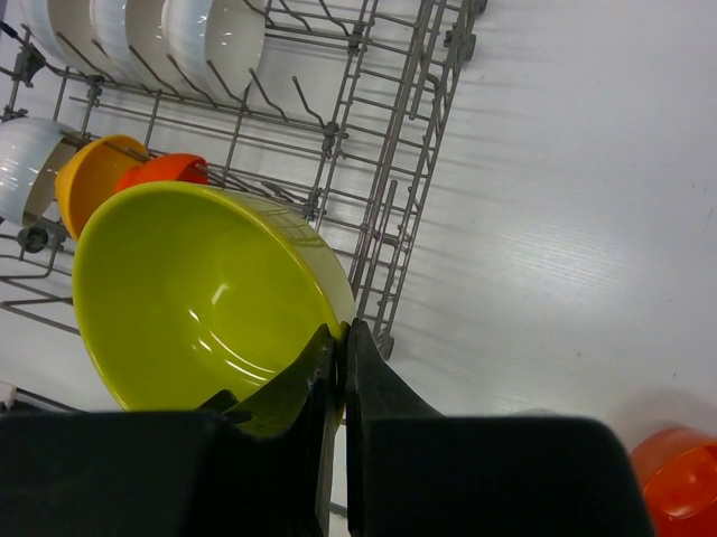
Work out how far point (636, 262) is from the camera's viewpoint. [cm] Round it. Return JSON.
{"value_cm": 45}
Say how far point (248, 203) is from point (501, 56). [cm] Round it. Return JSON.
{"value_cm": 43}
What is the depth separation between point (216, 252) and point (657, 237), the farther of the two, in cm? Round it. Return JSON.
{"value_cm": 25}
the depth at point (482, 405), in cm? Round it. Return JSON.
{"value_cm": 47}
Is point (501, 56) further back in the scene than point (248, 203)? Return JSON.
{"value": true}
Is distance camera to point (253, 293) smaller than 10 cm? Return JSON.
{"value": false}
